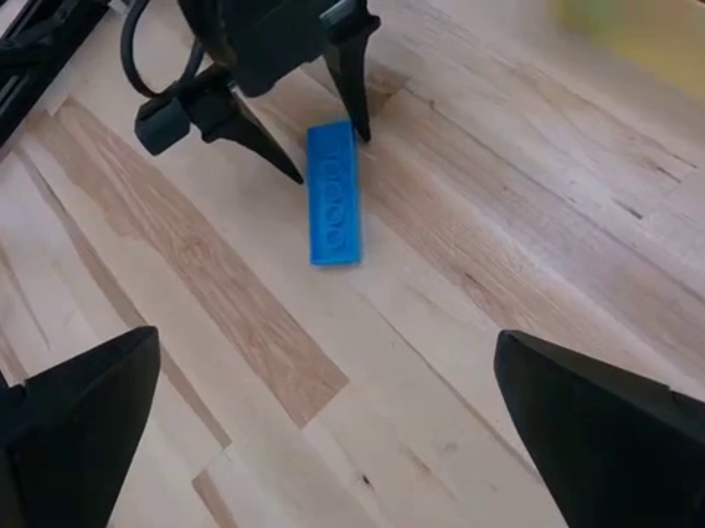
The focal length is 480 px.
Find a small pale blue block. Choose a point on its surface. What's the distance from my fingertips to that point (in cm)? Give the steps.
Where the fingertips would meet: at (334, 348), depth ≈ 10.9 cm
Small pale blue block: at (332, 151), depth ≈ 32.0 cm
Forward = object depth - fingertip depth = 32.0 - 10.9 = 21.1 cm
Right of the fingertips ≈ 1.9 cm
Down from the fingertips ≈ -9.6 cm
Distance = √(forward² + right² + down²) = √(21.1² + 1.9² + (-9.6)²) = 23.3 cm
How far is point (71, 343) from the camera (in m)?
0.395
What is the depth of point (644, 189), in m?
0.259
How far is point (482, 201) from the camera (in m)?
0.291
